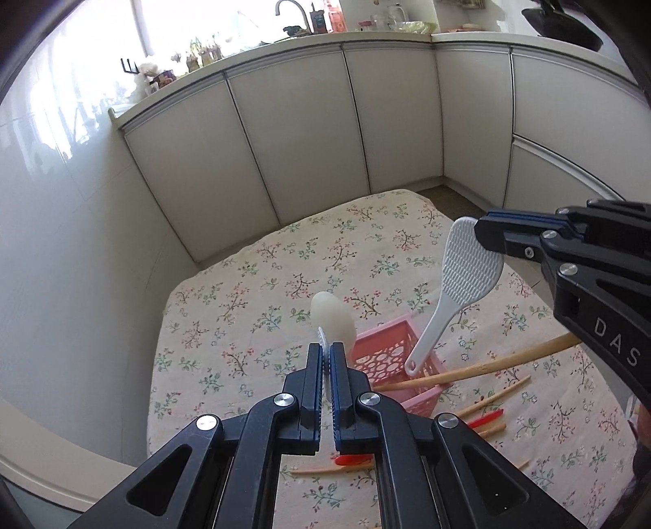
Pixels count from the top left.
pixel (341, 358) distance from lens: 0.111 meters
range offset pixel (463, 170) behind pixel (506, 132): 0.338 meters
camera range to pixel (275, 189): 0.881 meters
